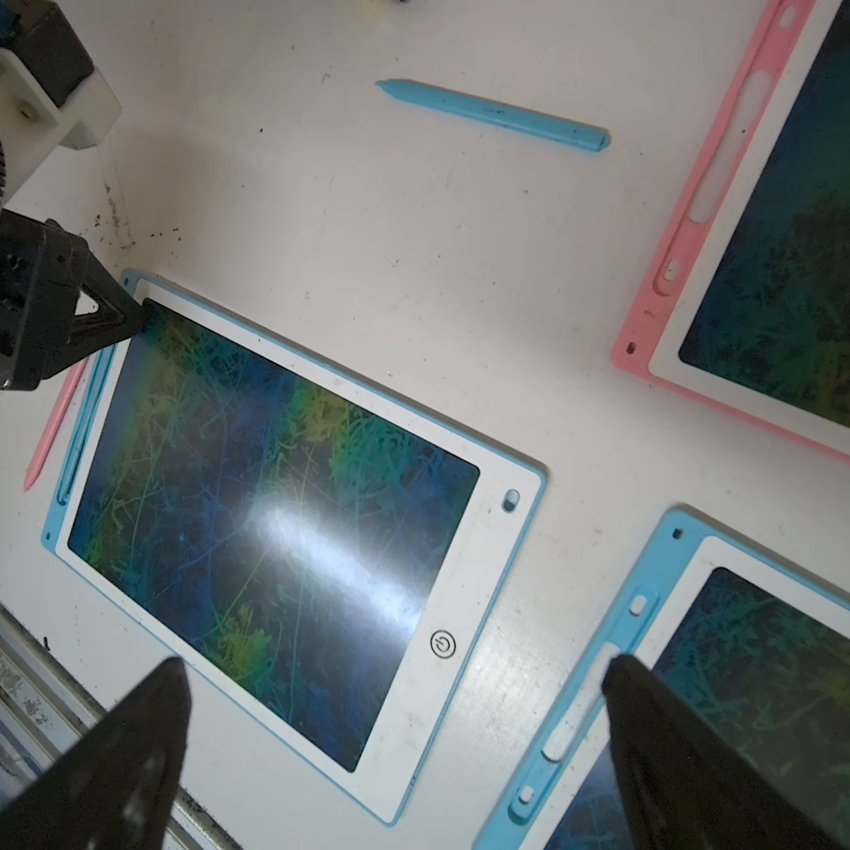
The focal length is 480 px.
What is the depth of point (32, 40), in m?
0.206
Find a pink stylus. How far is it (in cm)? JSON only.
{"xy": [52, 420], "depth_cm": 33.4}
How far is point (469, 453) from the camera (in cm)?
23.4
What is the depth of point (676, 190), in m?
0.207
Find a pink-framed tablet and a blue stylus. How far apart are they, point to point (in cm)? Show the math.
Pink-framed tablet: at (845, 305), depth ~ 18.5 cm
Blue stylus: at (496, 113), depth ~ 23.3 cm
Offset in the image plane ~ 15.9 cm
Depth offset = 23.3 - 18.5 = 4.8 cm
Distance = sqrt(offset in the image plane**2 + depth offset**2) = sqrt(15.9**2 + 4.8**2) = 16.6 cm
